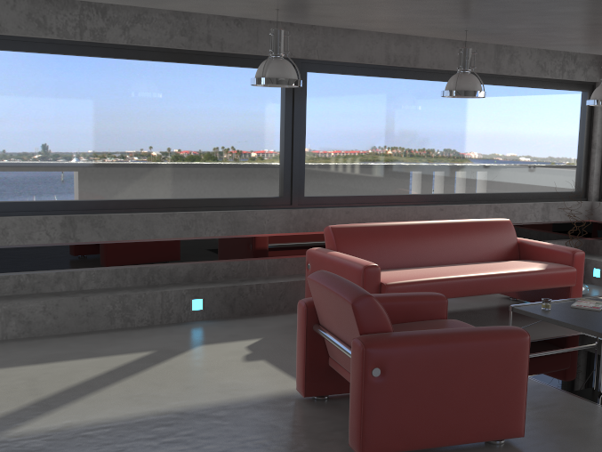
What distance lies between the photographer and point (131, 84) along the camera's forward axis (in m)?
7.21

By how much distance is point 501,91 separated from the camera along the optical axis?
363 inches

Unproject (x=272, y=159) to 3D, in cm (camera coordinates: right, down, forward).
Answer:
(-28, -66, 794)

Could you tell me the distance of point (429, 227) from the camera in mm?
7795

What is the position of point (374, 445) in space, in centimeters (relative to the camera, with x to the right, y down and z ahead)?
(39, 116, 416)

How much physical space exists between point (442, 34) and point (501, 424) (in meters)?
3.89

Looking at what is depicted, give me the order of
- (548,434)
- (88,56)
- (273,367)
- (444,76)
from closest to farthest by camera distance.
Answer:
(548,434) → (273,367) → (88,56) → (444,76)

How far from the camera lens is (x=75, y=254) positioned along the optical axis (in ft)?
23.0

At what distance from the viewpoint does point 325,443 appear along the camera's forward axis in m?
4.44

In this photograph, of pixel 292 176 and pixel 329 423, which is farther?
pixel 292 176

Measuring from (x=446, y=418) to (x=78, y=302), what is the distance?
12.1 ft

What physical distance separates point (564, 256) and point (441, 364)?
397 cm

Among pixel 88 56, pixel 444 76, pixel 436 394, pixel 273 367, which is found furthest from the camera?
pixel 444 76

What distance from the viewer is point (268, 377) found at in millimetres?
5619

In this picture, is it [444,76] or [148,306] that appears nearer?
[148,306]

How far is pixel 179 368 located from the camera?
5797 mm

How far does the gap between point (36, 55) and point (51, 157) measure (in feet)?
2.83

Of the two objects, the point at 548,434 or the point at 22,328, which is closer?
the point at 548,434

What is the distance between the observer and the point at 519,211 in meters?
9.36

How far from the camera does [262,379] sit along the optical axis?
220 inches

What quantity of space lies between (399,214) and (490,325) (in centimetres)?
178

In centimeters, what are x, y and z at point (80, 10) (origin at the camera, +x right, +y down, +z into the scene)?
(-186, -182, 679)

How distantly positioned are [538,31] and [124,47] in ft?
11.8
